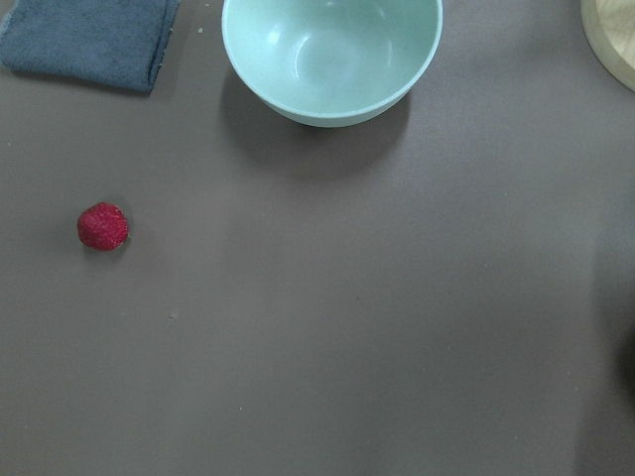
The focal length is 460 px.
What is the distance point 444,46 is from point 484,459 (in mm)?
282

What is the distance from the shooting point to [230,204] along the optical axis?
0.32 metres

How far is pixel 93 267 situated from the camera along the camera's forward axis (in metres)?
0.32

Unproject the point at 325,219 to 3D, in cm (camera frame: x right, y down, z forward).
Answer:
(0.5, -1.2, 31.6)

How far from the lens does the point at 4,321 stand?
0.32m

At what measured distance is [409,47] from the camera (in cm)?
30.1

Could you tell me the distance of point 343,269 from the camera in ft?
1.02

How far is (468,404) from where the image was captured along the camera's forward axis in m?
0.29

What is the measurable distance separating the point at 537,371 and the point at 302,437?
156 millimetres

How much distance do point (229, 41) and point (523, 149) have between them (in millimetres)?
208

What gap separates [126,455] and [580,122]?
37.9 cm

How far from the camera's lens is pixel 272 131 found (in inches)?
12.98

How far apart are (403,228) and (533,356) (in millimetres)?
116

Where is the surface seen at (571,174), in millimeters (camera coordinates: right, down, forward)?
(172, -43, 312)

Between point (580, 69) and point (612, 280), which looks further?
point (580, 69)

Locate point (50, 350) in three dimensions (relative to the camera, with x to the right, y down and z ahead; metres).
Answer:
(-0.183, 0.078, 0.312)

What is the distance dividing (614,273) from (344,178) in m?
0.19

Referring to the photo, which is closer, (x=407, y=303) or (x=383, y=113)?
(x=407, y=303)

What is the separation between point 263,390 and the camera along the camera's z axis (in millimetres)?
300

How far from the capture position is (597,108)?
1.044 feet
